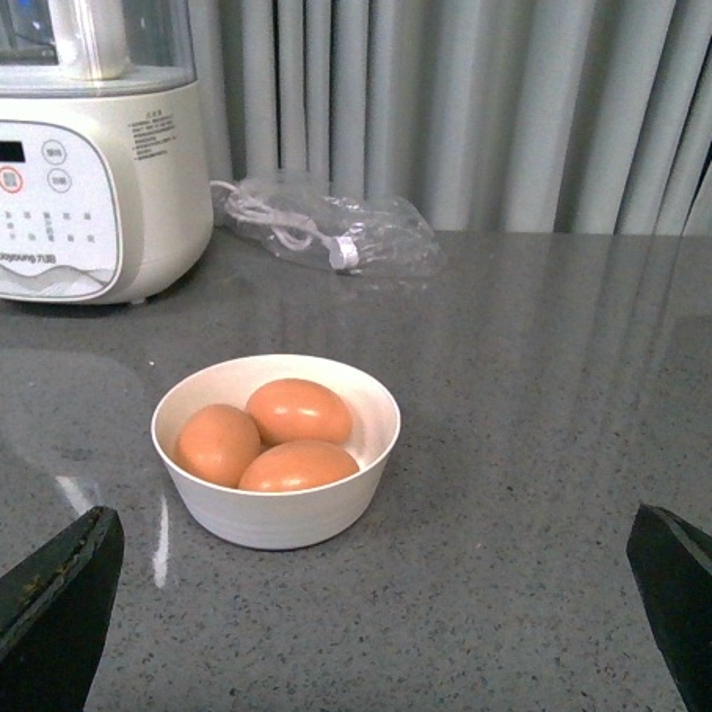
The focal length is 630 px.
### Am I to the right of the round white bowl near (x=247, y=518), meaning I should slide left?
yes

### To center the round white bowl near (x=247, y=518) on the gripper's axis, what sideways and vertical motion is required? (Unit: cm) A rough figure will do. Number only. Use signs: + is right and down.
[-4, 11]

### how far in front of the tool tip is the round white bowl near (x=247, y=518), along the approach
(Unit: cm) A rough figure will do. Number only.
13

